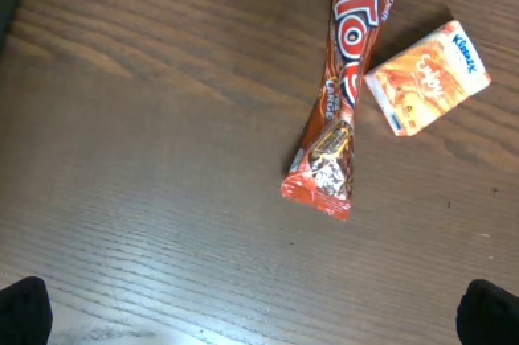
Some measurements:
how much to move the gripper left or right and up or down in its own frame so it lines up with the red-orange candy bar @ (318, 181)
47 millimeters to the right and 80 millimeters down
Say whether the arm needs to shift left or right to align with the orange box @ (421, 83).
right
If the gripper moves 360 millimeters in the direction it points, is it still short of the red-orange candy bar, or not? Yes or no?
no
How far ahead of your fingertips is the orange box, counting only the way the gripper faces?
220 millimeters
